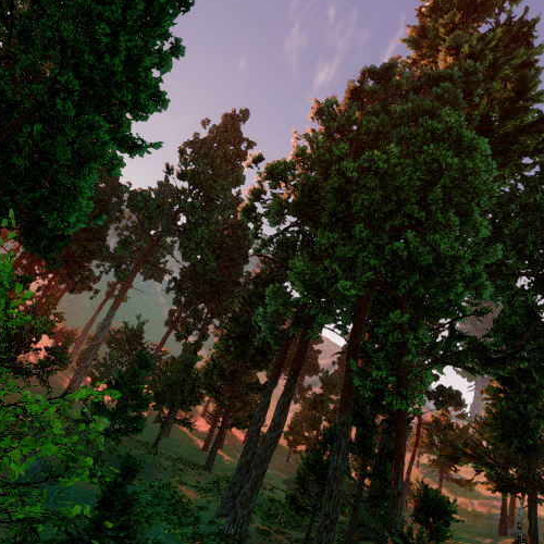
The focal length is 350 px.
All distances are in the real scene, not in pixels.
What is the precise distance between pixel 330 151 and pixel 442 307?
11737 millimetres

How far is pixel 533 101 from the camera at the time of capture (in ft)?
93.5

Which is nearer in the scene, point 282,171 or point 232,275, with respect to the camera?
point 282,171

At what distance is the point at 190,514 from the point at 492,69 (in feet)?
135

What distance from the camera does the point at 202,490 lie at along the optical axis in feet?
78.0

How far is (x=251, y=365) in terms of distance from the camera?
37892 millimetres

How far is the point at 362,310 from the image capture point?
18296 millimetres

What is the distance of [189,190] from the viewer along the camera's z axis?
46883 millimetres

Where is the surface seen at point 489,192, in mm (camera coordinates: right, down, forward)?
(11904, -4458, 20034)

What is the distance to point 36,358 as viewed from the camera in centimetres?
4905

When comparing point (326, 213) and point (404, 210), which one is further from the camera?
point (326, 213)

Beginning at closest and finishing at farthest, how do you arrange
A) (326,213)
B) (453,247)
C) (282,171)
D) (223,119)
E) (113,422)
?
(453,247), (282,171), (326,213), (113,422), (223,119)

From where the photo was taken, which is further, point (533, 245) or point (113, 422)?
point (533, 245)

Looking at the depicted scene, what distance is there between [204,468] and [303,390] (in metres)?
28.1

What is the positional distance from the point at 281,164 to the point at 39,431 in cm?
2865

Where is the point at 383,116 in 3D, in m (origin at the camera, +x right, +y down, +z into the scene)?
(7.01, -9.92, 22.49)

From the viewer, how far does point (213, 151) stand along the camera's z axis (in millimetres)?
44609

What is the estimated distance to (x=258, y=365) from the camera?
3769cm

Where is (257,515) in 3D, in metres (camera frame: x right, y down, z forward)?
(-1.05, 15.54, 22.69)

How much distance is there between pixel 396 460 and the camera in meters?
15.7

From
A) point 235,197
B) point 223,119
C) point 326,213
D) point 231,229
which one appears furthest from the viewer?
point 235,197

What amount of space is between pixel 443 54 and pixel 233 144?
27.8 metres

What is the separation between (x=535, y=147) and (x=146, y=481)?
42.9 meters
